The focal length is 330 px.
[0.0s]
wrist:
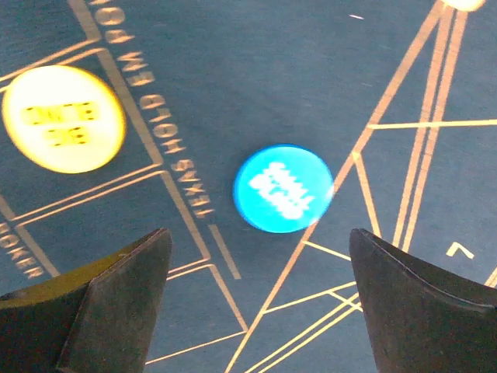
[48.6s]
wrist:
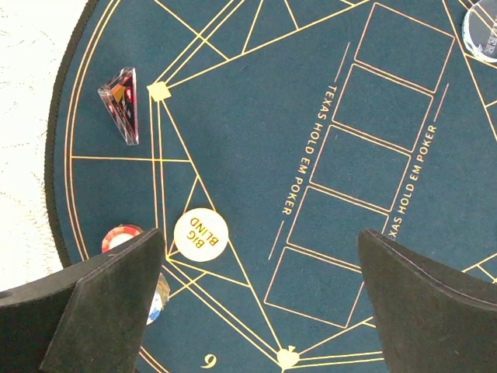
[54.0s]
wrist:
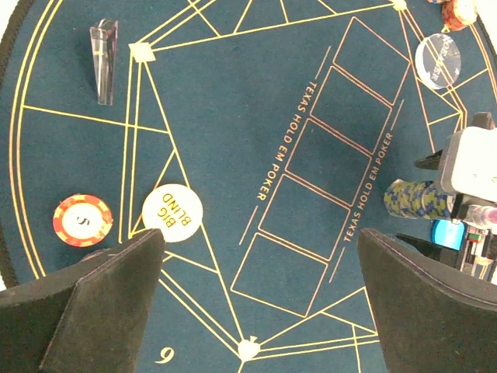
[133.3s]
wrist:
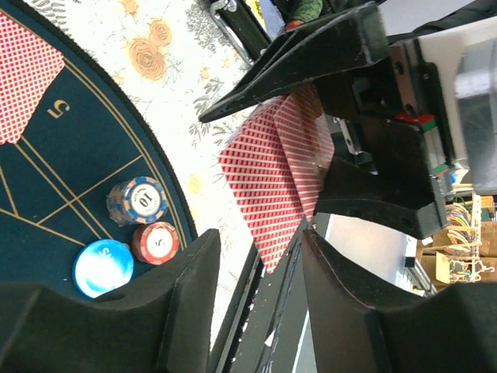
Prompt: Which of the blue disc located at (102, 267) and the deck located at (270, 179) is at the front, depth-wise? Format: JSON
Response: {"result": "deck"}

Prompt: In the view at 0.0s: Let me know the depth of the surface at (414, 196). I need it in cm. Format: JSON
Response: {"result_cm": 18.4}

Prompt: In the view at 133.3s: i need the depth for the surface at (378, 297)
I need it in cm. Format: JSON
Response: {"result_cm": 6.9}

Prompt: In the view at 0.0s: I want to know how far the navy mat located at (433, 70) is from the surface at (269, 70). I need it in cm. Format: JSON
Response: {"result_cm": 8.0}

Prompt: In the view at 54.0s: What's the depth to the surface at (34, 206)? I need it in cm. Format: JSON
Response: {"result_cm": 26.6}

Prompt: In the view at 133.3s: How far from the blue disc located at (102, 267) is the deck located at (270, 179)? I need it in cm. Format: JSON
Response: {"result_cm": 19.6}

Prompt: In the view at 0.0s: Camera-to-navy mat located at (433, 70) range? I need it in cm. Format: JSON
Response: {"result_cm": 15.8}

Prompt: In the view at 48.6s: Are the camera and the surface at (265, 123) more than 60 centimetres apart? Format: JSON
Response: {"result": false}

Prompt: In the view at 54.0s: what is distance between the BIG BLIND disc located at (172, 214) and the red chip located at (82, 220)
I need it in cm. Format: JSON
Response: {"result_cm": 6.9}

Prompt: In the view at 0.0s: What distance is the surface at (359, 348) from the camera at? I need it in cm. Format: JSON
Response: {"result_cm": 22.9}

